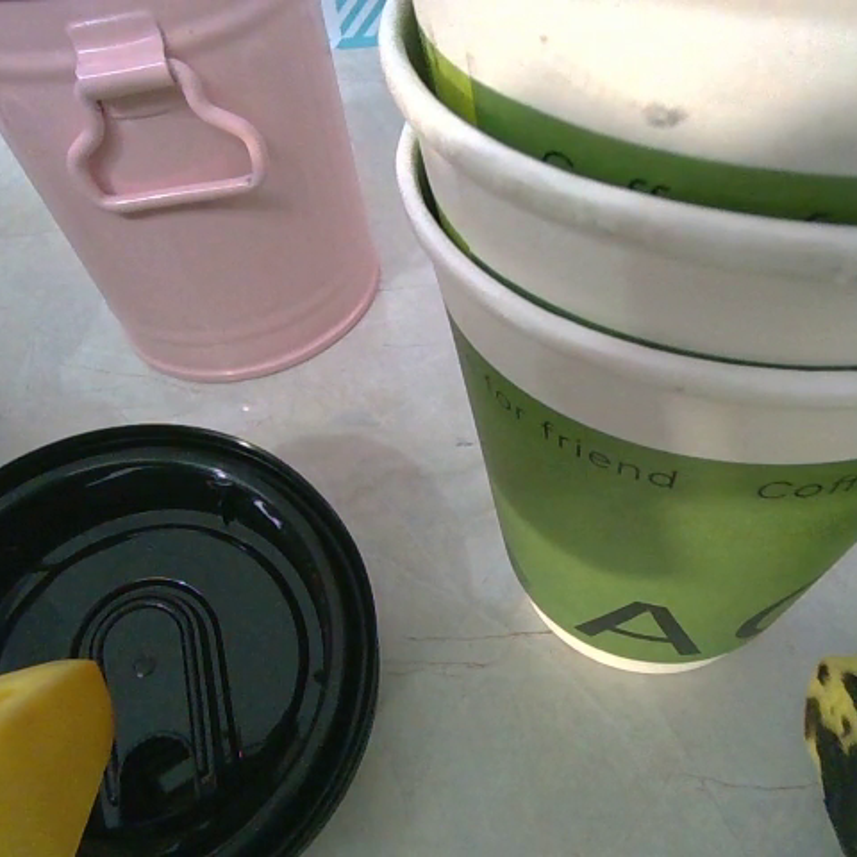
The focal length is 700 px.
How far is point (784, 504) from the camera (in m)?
0.08
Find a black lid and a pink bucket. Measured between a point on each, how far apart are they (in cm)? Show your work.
Black lid: pixel (165, 554), depth ≈ 15.0 cm
Pink bucket: pixel (174, 129), depth ≈ 15.8 cm
Difference across the image ≈ 9.5 cm
Depth difference = 15.8 - 15.0 = 0.8 cm
Distance = sqrt(difference across the image^2 + depth difference^2) = sqrt(9.5^2 + 0.8^2) = 9.5 cm
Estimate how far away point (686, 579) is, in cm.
10.7
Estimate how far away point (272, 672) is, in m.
0.14
